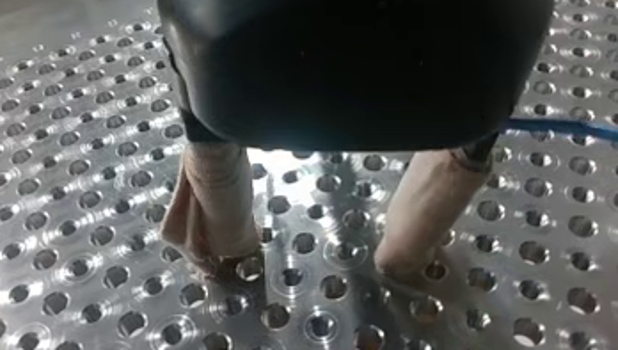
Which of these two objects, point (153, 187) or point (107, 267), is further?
point (153, 187)

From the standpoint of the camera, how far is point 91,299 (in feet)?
0.561

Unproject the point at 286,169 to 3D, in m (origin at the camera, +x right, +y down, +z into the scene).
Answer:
(-0.008, -0.002, 0.205)

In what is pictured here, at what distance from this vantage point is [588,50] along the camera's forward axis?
9.51 inches

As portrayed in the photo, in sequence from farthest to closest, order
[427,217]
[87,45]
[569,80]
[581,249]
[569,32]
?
[87,45] > [569,32] > [569,80] > [581,249] > [427,217]

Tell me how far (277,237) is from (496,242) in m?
0.071

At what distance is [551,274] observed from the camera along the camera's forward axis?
0.540 ft

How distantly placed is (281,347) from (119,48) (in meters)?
0.187

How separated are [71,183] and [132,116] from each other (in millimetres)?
42

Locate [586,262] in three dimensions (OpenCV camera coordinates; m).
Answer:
(0.085, 0.027, 0.167)

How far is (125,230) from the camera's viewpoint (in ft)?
0.625

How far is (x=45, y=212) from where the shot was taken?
0.200 meters

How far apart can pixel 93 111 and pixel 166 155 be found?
5.0 centimetres

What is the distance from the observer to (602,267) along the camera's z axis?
0.543 ft

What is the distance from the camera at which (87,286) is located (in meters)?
0.174

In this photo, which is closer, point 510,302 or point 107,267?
point 510,302

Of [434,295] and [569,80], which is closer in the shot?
[434,295]

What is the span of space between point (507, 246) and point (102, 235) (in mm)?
138

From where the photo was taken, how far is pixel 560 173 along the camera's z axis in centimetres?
19.3

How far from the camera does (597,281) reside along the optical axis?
162 mm

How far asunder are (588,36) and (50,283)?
24.4cm

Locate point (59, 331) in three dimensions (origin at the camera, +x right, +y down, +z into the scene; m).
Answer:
(-0.077, 0.048, 0.164)

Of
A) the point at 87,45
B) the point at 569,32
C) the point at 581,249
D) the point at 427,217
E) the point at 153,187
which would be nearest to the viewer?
the point at 427,217
